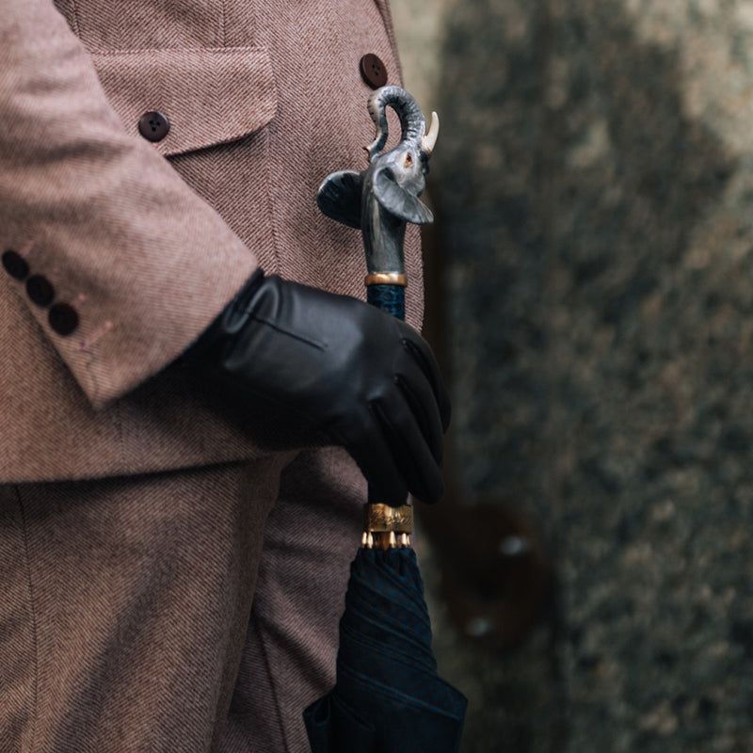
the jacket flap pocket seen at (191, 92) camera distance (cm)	97.8
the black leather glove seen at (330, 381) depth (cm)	91.1
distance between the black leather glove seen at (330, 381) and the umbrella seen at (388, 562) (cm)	15.9
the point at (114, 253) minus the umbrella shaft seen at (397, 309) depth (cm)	-13.7
